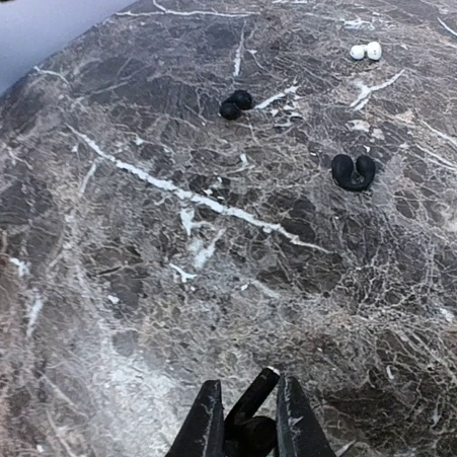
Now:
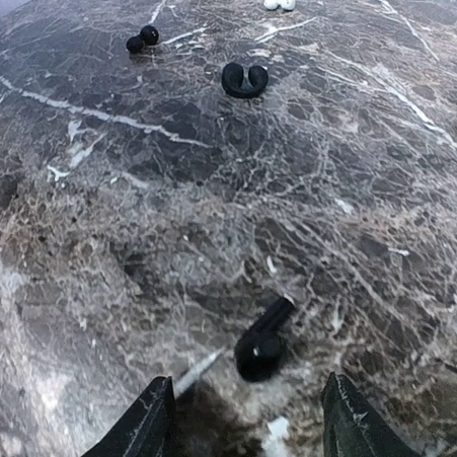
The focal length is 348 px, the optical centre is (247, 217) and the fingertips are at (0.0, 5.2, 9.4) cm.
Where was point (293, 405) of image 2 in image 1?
out of view
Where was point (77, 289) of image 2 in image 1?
[228, 394]
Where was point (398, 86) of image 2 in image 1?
out of view
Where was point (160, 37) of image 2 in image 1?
[253, 100]
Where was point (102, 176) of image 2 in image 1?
[232, 282]
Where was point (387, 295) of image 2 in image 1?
out of view
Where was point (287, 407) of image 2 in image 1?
out of view
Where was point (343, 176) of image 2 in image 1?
[446, 284]
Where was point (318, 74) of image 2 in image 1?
[418, 156]
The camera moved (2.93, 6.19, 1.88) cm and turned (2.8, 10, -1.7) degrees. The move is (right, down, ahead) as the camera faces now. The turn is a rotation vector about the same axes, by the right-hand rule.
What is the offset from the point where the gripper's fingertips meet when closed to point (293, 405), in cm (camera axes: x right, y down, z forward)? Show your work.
Same point in image 1: out of view, so can't triangulate
Depth ~ 9.6 cm
Right of the camera ~ 1.4 cm
Down from the camera ~ 5.8 cm
From the fingertips = (right, down, depth) - fingertips = (1.4, 5.8, 9.6) - (0.0, 5.2, 9.4) = (1.4, 0.6, 0.2) cm
Would the fingertips close on that exact spot? yes
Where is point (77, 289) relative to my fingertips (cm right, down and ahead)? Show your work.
Same point in image 1: (228, 394)
Lens distortion: too large to triangulate
Depth ~ 12.2 cm
Right of the camera ~ -6.6 cm
Down from the camera ~ 2.8 cm
From the fingertips = (right, down, depth) - fingertips = (-6.6, 2.8, 12.2) - (0.0, 5.2, 9.4) = (-6.6, -2.4, 2.8) cm
Would the fingertips close on that exact spot? no
